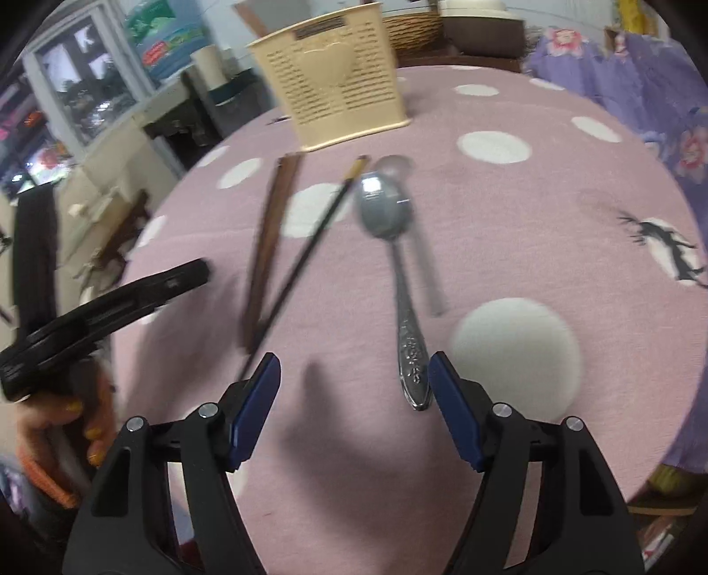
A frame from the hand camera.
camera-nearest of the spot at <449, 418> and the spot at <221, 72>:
the spot at <449, 418>
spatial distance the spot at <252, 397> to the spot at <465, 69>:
63.5 cm
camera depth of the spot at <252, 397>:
8.4 cm
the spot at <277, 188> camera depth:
26.1 cm
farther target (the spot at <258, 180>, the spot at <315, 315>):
the spot at <258, 180>
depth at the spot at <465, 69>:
39.2 cm
